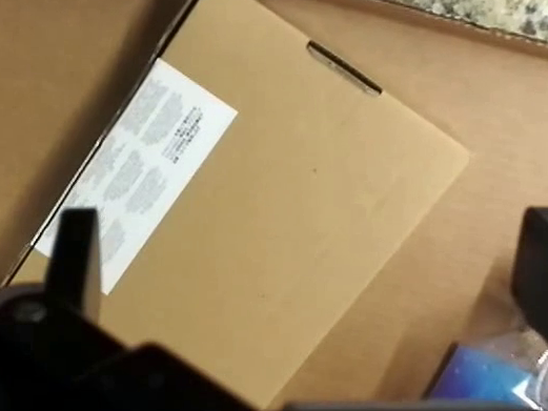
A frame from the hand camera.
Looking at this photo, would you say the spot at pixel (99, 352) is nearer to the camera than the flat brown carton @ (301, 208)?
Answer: Yep
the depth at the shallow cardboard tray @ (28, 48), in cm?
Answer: Roughly 41.0 centimeters from the viewpoint.
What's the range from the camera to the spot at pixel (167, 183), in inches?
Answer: The spot at pixel (167, 183) sits about 16.0 inches away.
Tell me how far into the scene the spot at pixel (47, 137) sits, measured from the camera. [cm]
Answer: The depth is 42.4 centimeters.
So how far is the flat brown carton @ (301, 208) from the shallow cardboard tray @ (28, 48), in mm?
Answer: 173 millimeters
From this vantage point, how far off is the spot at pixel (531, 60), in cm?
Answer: 41.9 centimeters or so.
